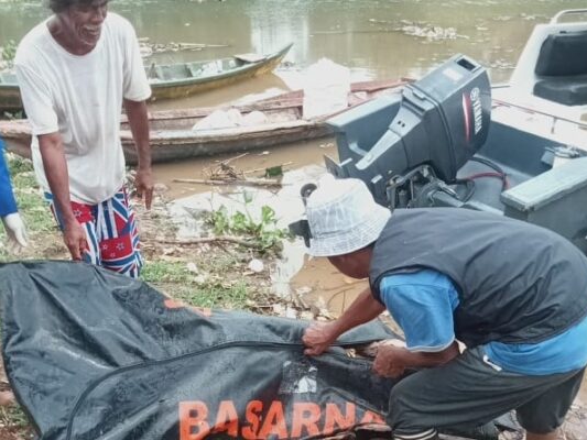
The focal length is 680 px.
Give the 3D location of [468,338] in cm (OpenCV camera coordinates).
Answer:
(60, 40, 236)

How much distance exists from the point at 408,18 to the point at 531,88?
12.3 m

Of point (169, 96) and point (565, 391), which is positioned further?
point (169, 96)

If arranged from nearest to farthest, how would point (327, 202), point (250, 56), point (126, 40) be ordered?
point (327, 202) → point (126, 40) → point (250, 56)

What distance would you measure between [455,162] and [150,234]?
2404 mm

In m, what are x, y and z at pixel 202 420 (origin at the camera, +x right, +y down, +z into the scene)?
(-0.32, 0.69, 2.34)

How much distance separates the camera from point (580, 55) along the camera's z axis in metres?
6.31

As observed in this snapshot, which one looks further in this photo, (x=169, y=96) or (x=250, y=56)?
(x=250, y=56)

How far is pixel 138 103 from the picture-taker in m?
3.15

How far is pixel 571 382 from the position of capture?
246 cm

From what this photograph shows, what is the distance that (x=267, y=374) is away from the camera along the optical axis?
2.56 m

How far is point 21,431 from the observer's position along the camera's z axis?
2.67 metres

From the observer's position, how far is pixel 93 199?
2969mm

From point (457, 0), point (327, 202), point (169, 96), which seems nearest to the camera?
point (327, 202)

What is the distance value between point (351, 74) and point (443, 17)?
6633 mm

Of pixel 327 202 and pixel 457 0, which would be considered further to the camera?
pixel 457 0

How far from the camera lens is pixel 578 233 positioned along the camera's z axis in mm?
4703

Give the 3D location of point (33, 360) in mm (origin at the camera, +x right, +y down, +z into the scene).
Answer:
(-924, 499, 2384)

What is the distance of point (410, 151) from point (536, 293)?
2465mm

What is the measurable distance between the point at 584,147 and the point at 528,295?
10.2 ft

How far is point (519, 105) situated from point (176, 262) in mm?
2978

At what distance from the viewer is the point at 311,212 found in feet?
7.20

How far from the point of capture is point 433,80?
4676 millimetres
